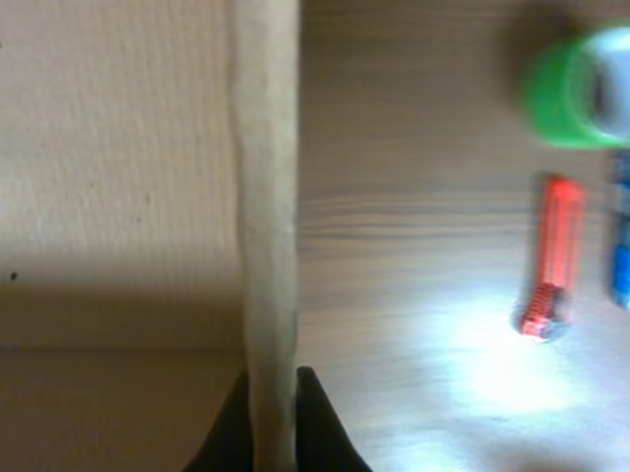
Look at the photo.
1. please estimate depth for the surface at (139,248)
Measure in centimetres.
15.0 centimetres.
2. How far away from the viewer does the surface at (369,438) sit, in centimetres?
39.5 centimetres.
3. In this picture, how far from the camera is the surface at (526,441), in centimetres?
43.4 centimetres.
4. Estimate how far from the lens the surface at (592,306) is. Measure in centimetres.
42.4 centimetres.
5. The surface at (348,367) is how far from the camera, in centimetres?
37.8 centimetres.
6. At what distance from the camera does the surface at (467,451) appear, in centimetres?
42.1 centimetres.
7. how far apart the surface at (356,340) and the surface at (467,451)
Measure in centimetres.
16.8 centimetres.
